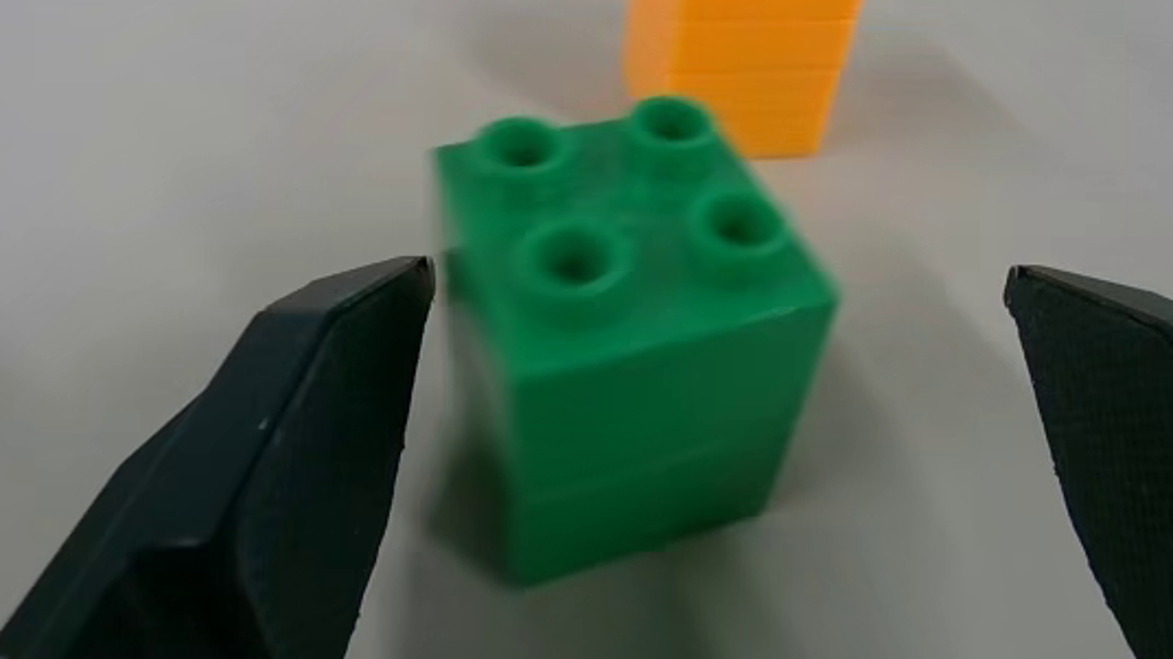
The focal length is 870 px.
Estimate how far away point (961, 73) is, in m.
0.20
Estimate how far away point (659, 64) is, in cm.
15.6
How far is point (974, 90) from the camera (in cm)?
19.2
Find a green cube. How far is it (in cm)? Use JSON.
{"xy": [633, 333], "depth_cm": 8.0}
